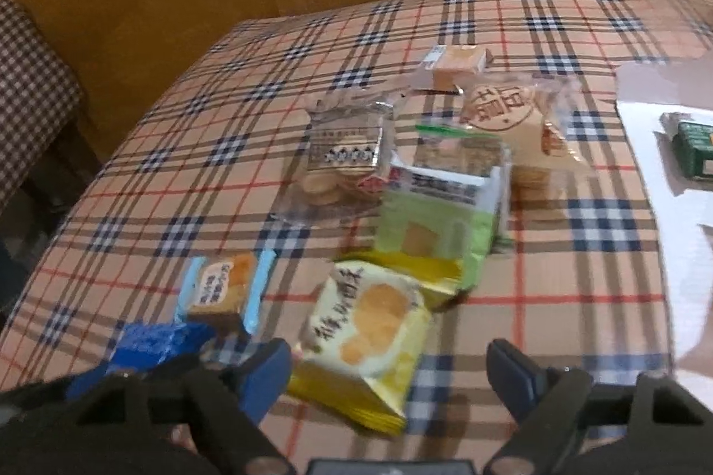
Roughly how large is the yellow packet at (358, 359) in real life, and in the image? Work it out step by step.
Real size ≈ 7.0 cm
Edge pixels: (341, 413), (389, 269)
Size in pixels = √((389 − 341)² + (413 − 269)²) = 152 px
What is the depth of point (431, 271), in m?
0.20
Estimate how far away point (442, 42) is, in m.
0.40
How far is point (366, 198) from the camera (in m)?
0.25
